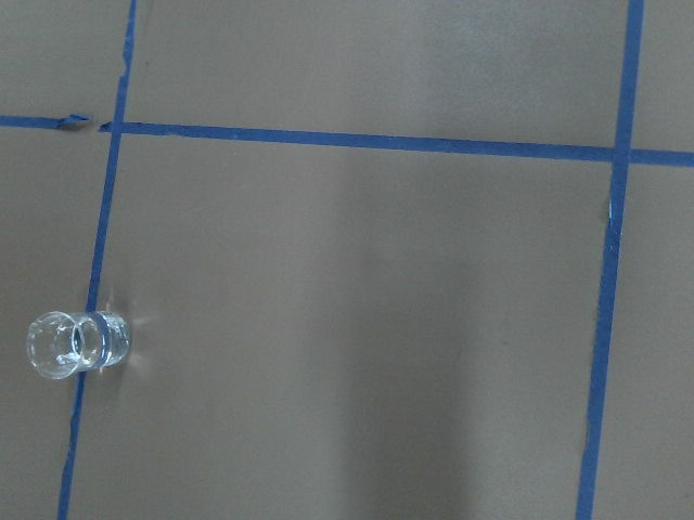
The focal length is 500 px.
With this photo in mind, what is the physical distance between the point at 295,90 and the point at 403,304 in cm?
19.2

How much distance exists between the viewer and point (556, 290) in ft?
1.150

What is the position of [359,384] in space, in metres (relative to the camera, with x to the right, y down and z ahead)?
(0.008, 0.095, 0.377)

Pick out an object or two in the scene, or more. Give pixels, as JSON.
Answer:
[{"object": "glass beaker", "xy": [78, 342]}]

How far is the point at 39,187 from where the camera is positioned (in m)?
0.452

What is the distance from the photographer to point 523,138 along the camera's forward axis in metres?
0.362

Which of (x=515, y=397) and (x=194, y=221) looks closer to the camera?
(x=515, y=397)

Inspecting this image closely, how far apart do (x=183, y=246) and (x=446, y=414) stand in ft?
0.810

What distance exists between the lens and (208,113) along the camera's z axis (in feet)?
1.373

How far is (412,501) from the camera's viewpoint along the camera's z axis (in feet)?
1.191

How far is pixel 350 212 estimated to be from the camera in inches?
15.22

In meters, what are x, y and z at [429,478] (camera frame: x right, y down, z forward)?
(0.059, 0.159, 0.362)

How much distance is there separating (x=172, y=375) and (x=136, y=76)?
259 millimetres

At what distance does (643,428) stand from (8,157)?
22.29 inches

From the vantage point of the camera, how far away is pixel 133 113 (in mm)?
435

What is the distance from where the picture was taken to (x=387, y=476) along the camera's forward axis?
0.368 metres

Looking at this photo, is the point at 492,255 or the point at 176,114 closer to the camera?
the point at 492,255

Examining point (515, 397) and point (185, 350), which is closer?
point (515, 397)
